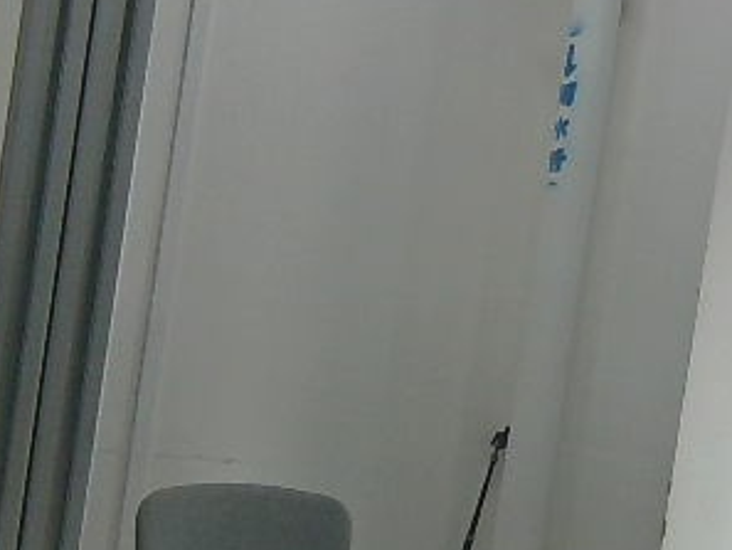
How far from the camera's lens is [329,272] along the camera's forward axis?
2.819 m

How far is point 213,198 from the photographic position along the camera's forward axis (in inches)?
106.07

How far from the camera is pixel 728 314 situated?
8.005 ft

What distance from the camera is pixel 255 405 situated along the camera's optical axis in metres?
2.739

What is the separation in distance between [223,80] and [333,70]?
0.903 ft

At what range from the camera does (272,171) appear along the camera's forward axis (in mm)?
2756

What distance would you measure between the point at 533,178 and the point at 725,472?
39.28 inches

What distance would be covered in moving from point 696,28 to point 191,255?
48.70 inches

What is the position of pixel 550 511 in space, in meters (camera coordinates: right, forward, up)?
(0.435, 2.656, -0.560)

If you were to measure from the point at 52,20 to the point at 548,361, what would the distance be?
215.2 centimetres

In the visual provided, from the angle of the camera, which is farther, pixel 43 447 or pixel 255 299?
pixel 255 299

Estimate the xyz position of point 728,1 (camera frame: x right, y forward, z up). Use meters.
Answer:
(0.780, 2.464, 0.592)

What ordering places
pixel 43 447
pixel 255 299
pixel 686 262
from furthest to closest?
pixel 255 299 > pixel 686 262 > pixel 43 447

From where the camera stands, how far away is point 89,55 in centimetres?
61.9

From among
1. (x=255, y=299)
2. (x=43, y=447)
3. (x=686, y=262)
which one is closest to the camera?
(x=43, y=447)

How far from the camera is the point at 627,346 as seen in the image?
254.6 cm

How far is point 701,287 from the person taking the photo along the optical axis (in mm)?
2396

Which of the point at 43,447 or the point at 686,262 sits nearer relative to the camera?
the point at 43,447

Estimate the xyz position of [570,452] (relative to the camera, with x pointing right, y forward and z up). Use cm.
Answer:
(47.8, 264.2, -41.6)

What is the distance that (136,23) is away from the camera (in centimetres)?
62.9

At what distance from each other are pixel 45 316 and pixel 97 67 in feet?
0.425

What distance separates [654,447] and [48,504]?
200.1cm
